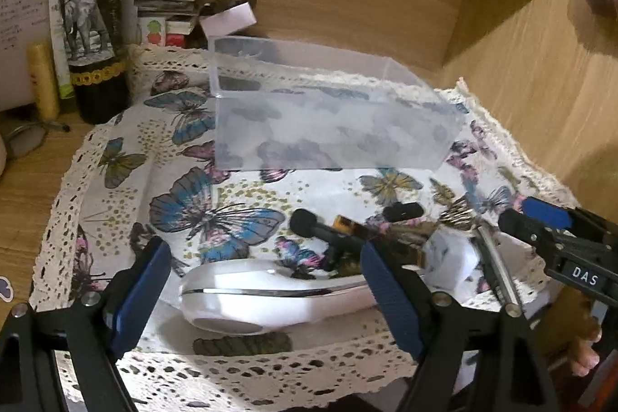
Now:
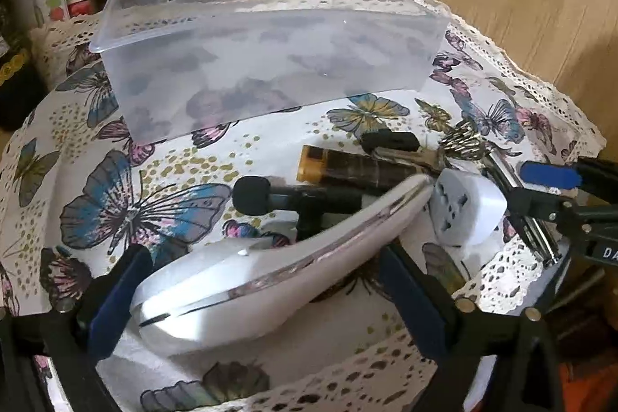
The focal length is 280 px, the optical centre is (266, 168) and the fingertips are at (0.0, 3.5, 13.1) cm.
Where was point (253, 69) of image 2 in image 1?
[308, 132]
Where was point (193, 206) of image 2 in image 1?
[256, 221]
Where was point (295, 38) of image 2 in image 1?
[344, 113]
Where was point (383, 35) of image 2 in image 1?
[415, 120]
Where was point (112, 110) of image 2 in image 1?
[196, 136]
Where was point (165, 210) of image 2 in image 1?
[235, 219]
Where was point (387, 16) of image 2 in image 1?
[422, 104]
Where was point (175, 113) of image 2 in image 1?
[247, 152]
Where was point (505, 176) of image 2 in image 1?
[489, 248]
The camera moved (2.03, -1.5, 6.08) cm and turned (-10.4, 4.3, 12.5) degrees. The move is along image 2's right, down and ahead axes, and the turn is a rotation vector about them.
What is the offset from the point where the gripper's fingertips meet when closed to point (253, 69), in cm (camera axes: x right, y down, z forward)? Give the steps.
Same point in image 1: (308, 132)
Lens distortion: too large to triangulate
Depth by eye ≈ 15.4 cm
Right of the camera ≈ -0.8 cm
Down from the camera ≈ -5.7 cm
Offset = (right, down, depth) − fingertips = (-0.8, -5.7, 15.4) − (0.0, 3.5, 13.1) = (-0.8, -9.2, 2.3) cm
Is that point where the fingertips would close? no
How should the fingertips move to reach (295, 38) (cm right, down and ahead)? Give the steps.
Same point in image 1: (344, 113)
Lens distortion: too large to triangulate
Depth by eye ≈ 14.7 cm
Right of the camera ≈ 1.6 cm
Down from the camera ≈ -7.4 cm
Offset = (right, down, depth) − fingertips = (1.6, -7.4, 14.7) − (0.0, 3.5, 13.1) = (1.6, -10.9, 1.6) cm
Is that point where the fingertips would close? no
